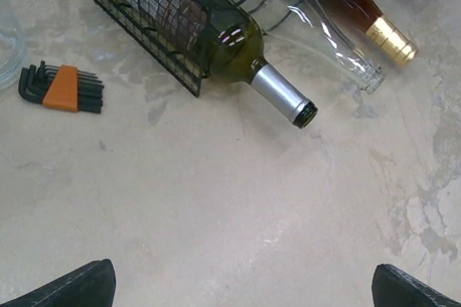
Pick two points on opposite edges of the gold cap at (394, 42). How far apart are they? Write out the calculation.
Real size: about 6.2 cm
Endpoints: (373, 24), (411, 58)
Apparent size = sqrt((411 - 373)^2 + (58 - 24)^2) = 51 px
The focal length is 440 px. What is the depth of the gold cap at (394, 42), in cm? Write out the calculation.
Depth = focal length * real size / apparent size = 440 * 6.2 / 51 = 53.5 cm
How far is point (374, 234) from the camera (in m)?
0.469
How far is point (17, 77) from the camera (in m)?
0.428
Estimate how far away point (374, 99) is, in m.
0.538
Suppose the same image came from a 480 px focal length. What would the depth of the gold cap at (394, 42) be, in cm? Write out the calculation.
Depth = focal length * real size / apparent size = 480 * 6.2 / 51 = 58.4 cm
